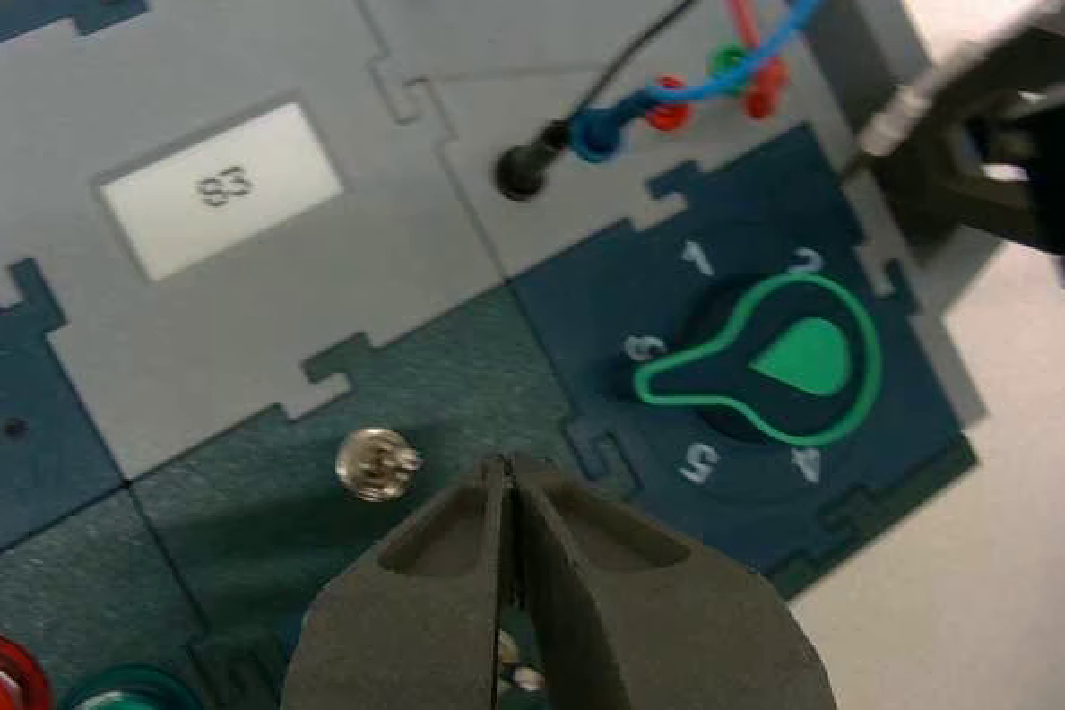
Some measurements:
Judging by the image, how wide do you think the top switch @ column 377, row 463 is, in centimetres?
1.9cm.
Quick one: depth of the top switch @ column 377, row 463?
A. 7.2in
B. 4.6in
A. 7.2in
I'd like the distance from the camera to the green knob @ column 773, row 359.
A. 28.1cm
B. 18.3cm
B. 18.3cm
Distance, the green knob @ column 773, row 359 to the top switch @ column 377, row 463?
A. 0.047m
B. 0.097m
B. 0.097m
